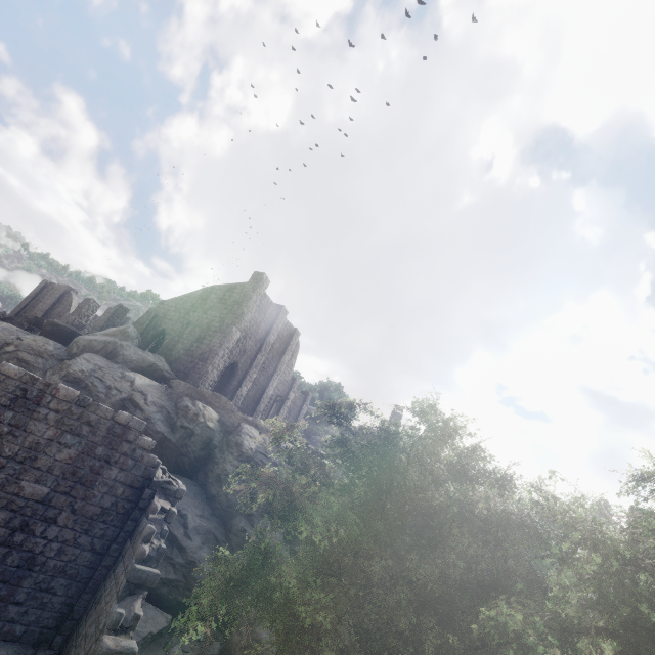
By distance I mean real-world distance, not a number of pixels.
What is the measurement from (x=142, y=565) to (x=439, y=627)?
319 inches

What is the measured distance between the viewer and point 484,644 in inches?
293

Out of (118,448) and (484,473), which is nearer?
(484,473)

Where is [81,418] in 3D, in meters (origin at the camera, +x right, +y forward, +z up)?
(-8.55, 11.38, -3.15)

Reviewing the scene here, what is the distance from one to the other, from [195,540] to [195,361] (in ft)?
48.5

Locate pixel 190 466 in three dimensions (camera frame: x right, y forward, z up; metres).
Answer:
(-8.12, 19.47, -8.24)

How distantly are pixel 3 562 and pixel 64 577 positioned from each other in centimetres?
176

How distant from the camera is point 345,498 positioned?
844 centimetres

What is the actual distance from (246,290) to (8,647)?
24612 mm

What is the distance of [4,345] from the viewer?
1992cm

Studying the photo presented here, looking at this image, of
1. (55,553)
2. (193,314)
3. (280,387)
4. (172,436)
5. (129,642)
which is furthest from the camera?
(280,387)

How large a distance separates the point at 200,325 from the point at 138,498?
19683 mm

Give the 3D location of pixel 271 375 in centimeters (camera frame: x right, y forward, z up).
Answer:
(-610, 3581, -520)

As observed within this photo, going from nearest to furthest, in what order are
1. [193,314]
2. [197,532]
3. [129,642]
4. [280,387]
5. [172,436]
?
[129,642] → [197,532] → [172,436] → [193,314] → [280,387]

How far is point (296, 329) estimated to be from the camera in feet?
125

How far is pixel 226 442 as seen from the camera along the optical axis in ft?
65.9

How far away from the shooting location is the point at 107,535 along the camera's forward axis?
1128 centimetres

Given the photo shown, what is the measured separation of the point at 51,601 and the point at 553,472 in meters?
14.6

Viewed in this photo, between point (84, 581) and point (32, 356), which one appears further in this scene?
point (32, 356)

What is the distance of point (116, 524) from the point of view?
11461 mm

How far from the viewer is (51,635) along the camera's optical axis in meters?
10.1

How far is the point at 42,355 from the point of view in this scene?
20328 millimetres

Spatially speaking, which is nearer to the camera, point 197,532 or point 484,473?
point 484,473
